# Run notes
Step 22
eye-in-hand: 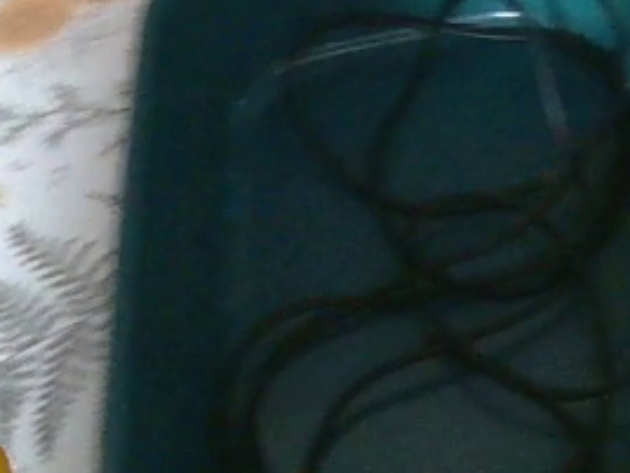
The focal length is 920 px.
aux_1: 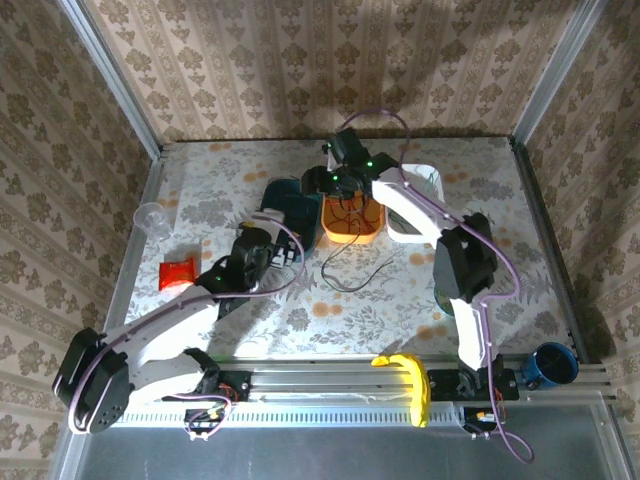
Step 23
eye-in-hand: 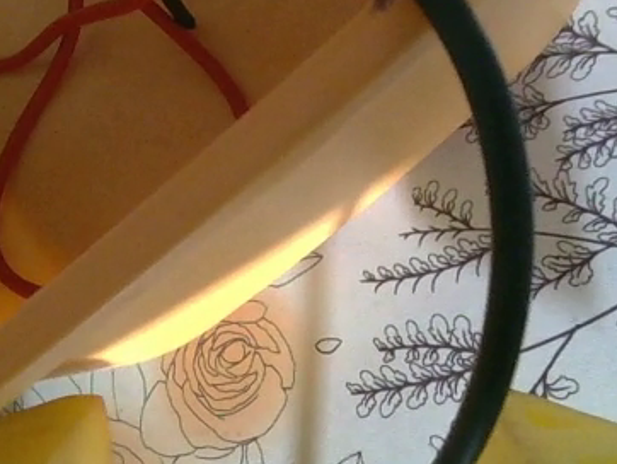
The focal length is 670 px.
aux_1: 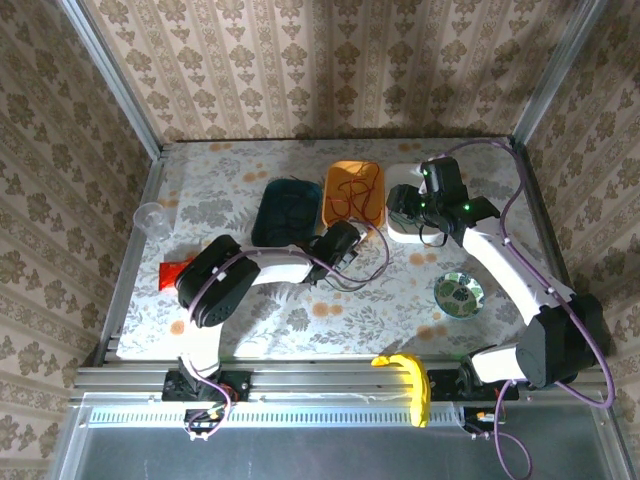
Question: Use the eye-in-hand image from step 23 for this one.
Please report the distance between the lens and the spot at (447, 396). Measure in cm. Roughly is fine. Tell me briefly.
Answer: Roughly 11 cm.

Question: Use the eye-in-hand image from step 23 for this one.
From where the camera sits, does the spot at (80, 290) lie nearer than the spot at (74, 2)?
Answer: yes

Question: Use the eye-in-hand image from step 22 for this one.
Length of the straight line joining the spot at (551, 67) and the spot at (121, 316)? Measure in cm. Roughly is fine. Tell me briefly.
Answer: Straight line: 18 cm.

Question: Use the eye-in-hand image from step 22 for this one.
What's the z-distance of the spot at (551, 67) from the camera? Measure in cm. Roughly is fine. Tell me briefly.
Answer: I'd estimate 32 cm.

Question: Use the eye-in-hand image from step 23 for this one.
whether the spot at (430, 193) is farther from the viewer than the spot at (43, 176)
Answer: no

